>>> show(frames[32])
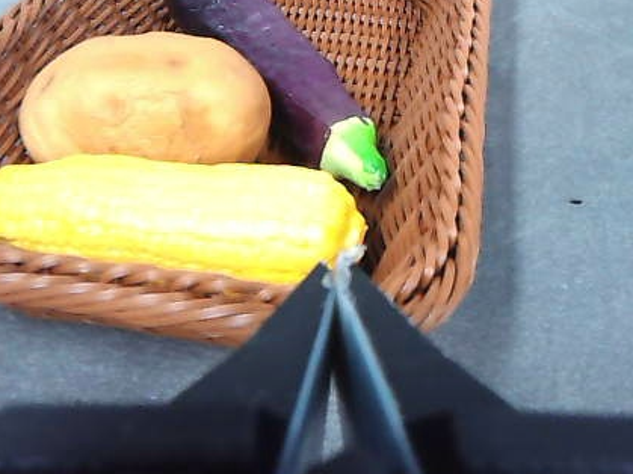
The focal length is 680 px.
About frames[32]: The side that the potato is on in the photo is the left.
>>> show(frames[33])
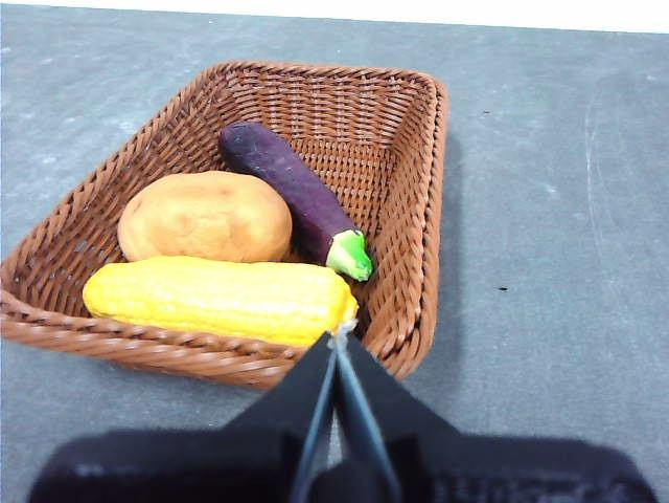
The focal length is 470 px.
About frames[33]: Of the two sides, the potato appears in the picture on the left.
